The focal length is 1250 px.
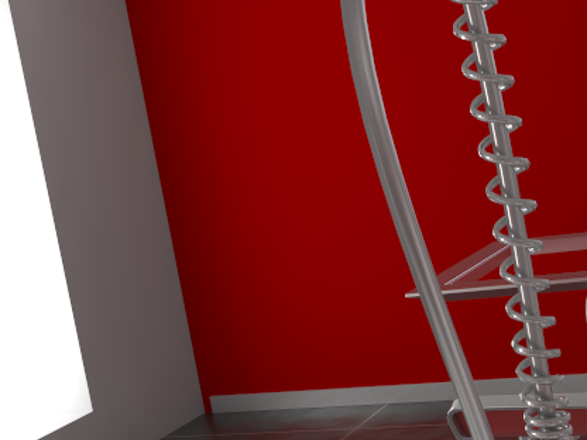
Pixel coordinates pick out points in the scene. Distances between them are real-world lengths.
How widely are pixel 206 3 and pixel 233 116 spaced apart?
1.91 ft

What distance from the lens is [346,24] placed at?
26.7 inches

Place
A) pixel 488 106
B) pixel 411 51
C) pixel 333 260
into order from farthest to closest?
1. pixel 333 260
2. pixel 411 51
3. pixel 488 106

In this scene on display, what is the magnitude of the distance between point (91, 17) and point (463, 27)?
188 cm

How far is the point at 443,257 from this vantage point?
19.8 feet

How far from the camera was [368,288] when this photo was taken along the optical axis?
6.26 m

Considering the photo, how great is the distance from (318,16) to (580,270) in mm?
2981

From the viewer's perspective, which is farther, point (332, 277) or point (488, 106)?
point (332, 277)

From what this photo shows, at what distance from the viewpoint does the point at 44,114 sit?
5976 millimetres

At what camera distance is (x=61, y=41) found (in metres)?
6.14

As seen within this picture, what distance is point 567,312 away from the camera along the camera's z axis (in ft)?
19.0

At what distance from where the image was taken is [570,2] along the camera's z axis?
5540 mm

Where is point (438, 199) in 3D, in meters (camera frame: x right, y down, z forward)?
(0.70, -0.10, 6.01)

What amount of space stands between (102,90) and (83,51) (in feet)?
0.72

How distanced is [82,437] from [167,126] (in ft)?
5.54

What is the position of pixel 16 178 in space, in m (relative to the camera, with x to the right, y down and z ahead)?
(-1.29, -0.19, 6.01)

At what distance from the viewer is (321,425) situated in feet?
20.2

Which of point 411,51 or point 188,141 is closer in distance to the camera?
point 411,51

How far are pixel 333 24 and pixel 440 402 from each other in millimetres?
1927

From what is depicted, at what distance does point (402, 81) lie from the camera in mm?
5983

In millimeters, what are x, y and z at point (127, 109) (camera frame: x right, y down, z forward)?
(-844, -568, 6546)

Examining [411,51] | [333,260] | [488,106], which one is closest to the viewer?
[488,106]

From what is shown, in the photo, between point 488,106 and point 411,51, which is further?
point 411,51
